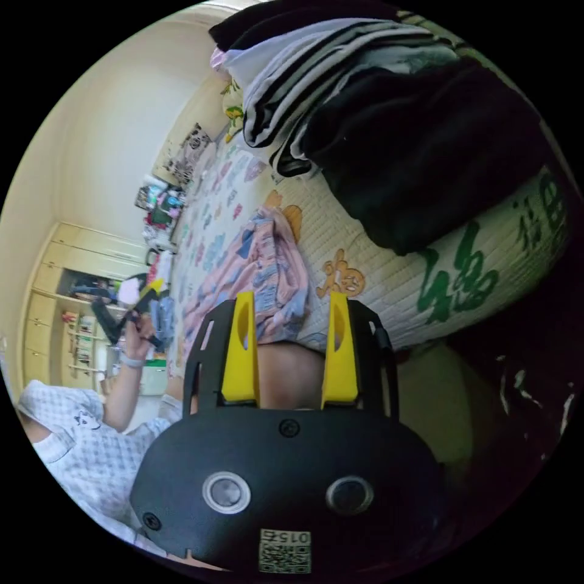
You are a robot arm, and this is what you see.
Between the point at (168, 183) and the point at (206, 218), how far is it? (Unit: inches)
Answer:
73.6 inches.
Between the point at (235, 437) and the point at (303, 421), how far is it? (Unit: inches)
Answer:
0.9 inches.
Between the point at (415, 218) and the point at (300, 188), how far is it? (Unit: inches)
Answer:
9.3 inches.
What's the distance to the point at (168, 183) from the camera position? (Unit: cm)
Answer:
161.1 centimeters.
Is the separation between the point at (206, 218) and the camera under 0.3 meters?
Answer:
No.
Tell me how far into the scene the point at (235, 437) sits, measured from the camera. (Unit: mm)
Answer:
41 millimeters.
